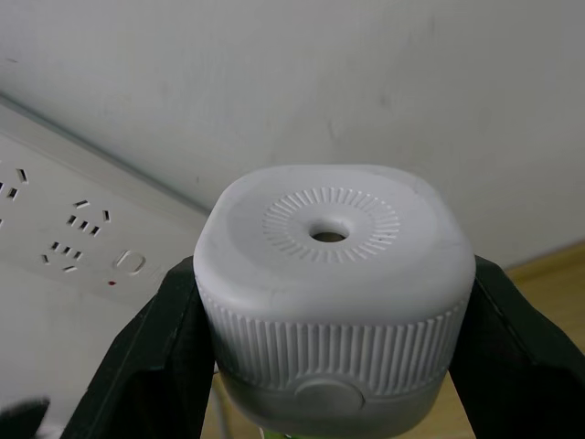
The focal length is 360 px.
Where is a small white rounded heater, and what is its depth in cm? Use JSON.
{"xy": [334, 270], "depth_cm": 6.5}
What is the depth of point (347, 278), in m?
0.063
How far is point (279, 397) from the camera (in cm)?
6.8
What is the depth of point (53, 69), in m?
0.177
